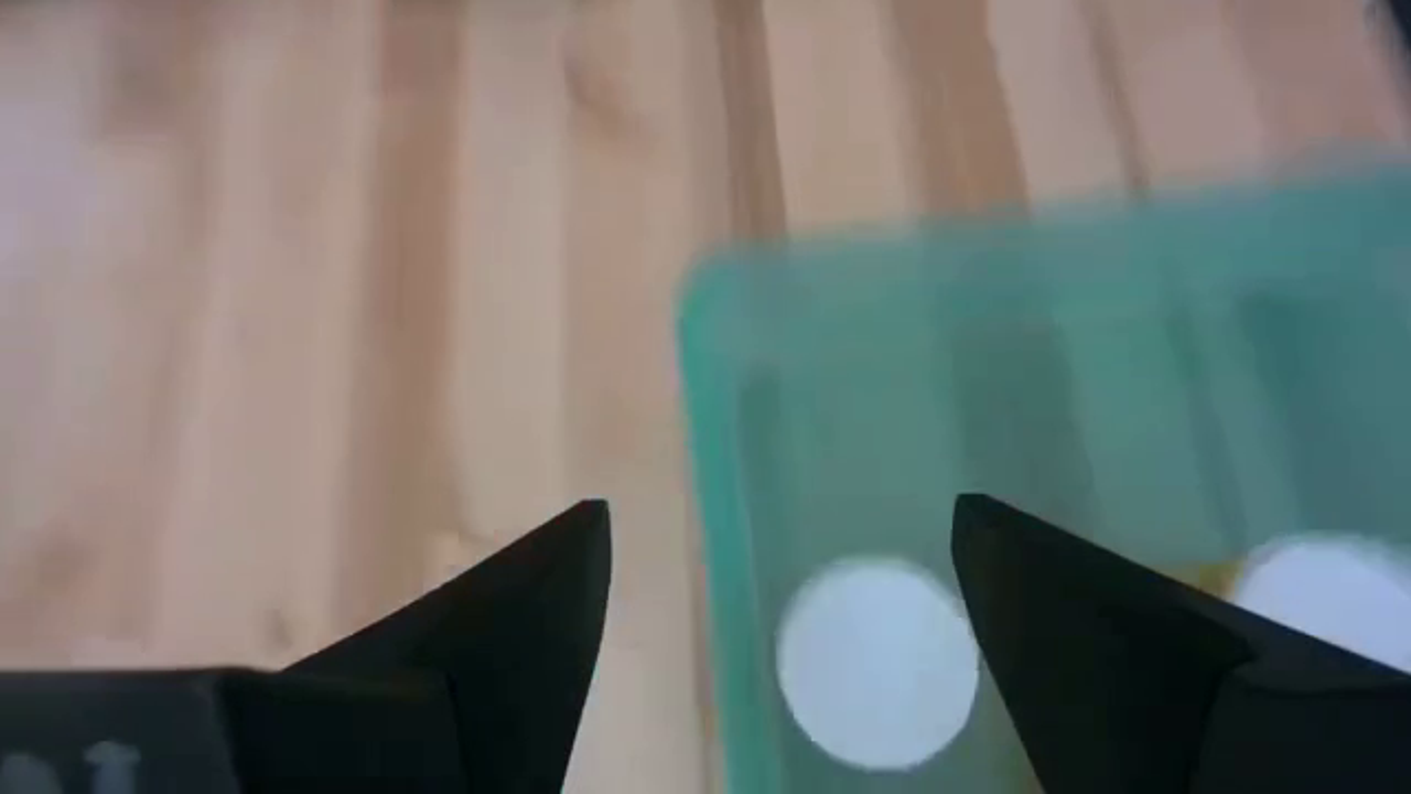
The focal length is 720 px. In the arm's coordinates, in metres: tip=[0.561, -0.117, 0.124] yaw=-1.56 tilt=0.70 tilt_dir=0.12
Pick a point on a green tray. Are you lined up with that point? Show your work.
Green tray: pixel (1118, 365)
Going straight down, the gripper lands at: (783, 595)
Error right in the picture ≈ 0.114 m
Error up in the picture ≈ 0.073 m
Picture right, in the arm's axes = (cos(yaw), sin(yaw)) = (cos(-1.56), sin(-1.56)) = (0.011, -1.000)
Picture up, in the arm's axes = (-sin(yaw), cos(yaw)) = (1.000, 0.011)
Move = error right · picture right + error up · picture up = 0.114 · (0.011, -1.000) + 0.073 · (1.000, 0.011) = (0.074, -0.113) m
Goal = tip + move = (0.561, -0.117) + (0.074, -0.113) = (0.635, -0.230) m
Length of the move = √(0.074² + (-0.113)²) = 0.135 m
Lined up (within 0.02 m)? 0.135 ≥ 0.02, so no
